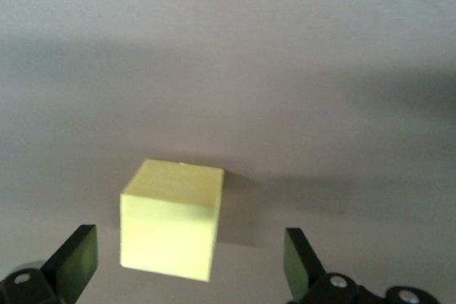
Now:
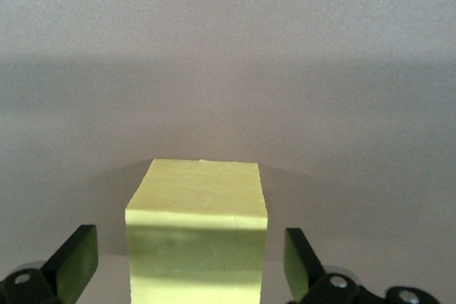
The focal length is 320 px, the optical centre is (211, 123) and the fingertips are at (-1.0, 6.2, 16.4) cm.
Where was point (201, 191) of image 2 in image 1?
[176, 187]
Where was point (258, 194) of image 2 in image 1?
[216, 191]
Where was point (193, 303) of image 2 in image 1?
[162, 263]
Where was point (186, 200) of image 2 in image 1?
[164, 192]
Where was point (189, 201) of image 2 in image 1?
[166, 193]
